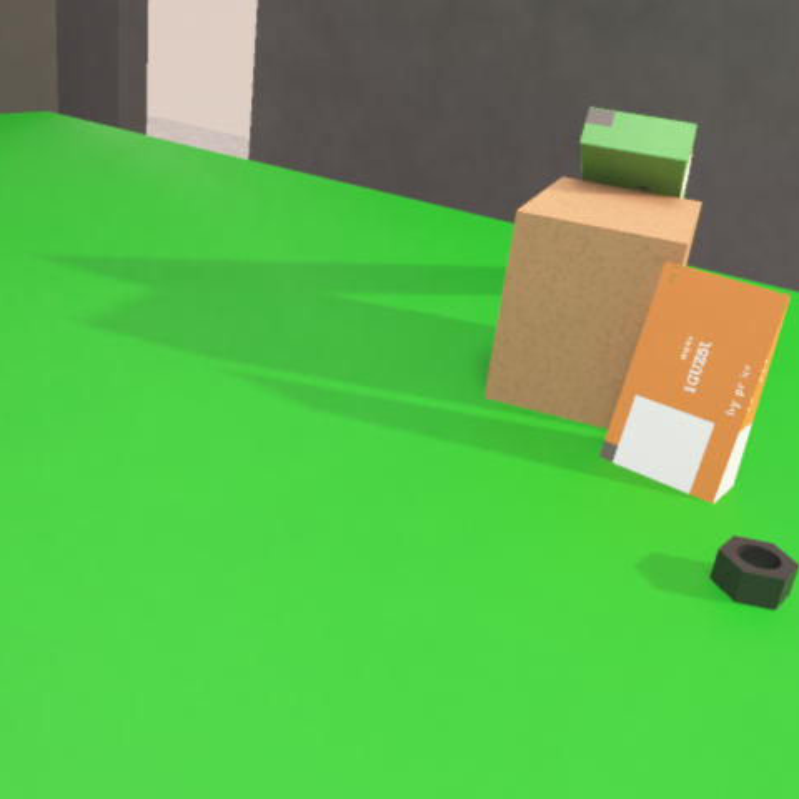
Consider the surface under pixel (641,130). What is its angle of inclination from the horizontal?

approximately 57 degrees

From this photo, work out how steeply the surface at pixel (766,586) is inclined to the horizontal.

approximately 89 degrees

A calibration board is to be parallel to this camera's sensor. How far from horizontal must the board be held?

approximately 66 degrees

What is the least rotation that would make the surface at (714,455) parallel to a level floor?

approximately 75 degrees

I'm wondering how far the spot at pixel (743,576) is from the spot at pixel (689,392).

approximately 0.078 m

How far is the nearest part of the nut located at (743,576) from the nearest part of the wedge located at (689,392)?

approximately 0.038 m

